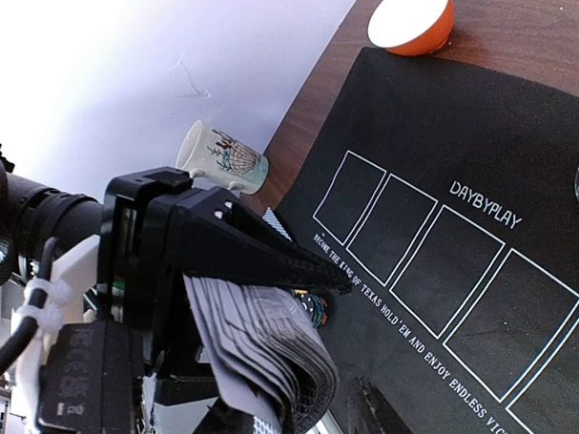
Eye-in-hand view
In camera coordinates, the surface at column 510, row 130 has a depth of 9 inches.
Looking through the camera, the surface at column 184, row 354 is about 5 inches away.
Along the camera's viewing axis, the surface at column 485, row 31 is 11 inches out.
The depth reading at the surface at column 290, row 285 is 5 inches.
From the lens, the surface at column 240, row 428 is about 3 inches away.
